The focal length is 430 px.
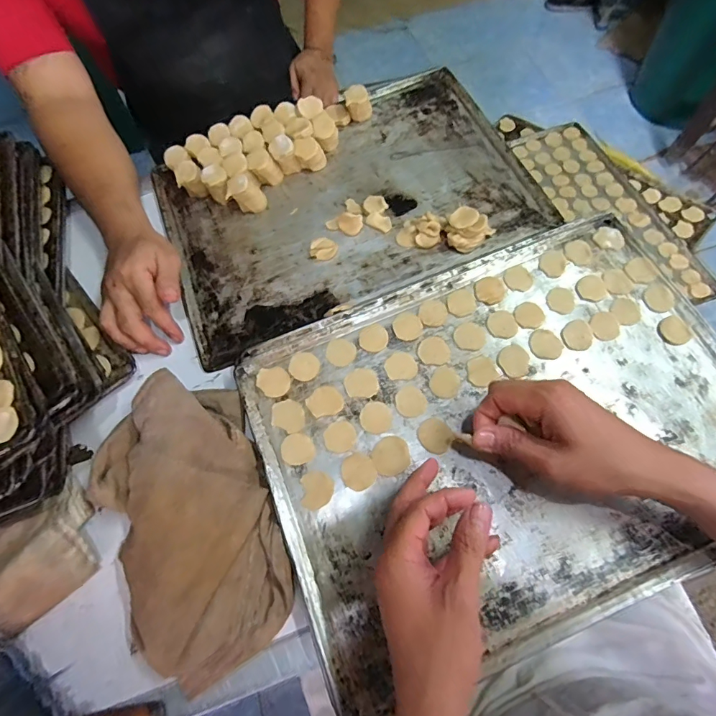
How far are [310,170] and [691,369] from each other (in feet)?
1.633

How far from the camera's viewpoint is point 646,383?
1.365ft

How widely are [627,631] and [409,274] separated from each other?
45.0cm

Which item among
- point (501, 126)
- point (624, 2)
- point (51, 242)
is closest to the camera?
point (51, 242)

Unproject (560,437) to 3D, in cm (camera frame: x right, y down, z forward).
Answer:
(15.0, 5.8, 31.6)

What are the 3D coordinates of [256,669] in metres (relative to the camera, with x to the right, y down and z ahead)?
(-0.085, 0.259, 0.361)

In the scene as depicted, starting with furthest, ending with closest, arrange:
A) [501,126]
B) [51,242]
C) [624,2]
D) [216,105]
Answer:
[624,2] > [501,126] > [216,105] > [51,242]

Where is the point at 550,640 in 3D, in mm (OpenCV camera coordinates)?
(148, 218, 332)

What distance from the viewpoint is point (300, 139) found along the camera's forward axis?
546 millimetres

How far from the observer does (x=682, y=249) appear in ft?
2.404

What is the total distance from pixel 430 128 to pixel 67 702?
0.732m

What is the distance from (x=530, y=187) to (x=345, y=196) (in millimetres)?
235

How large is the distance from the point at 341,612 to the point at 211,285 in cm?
37.4

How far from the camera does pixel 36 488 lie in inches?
14.74

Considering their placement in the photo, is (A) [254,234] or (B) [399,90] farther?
(B) [399,90]

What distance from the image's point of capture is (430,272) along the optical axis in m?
0.497

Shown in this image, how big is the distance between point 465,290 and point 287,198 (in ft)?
0.894

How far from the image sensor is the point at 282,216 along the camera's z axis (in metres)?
0.552

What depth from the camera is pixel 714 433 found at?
0.393 m

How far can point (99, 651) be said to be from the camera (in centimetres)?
37.9

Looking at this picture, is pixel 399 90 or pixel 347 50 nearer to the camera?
pixel 399 90

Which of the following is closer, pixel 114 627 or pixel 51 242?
pixel 114 627

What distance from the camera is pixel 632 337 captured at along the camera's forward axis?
43.4cm
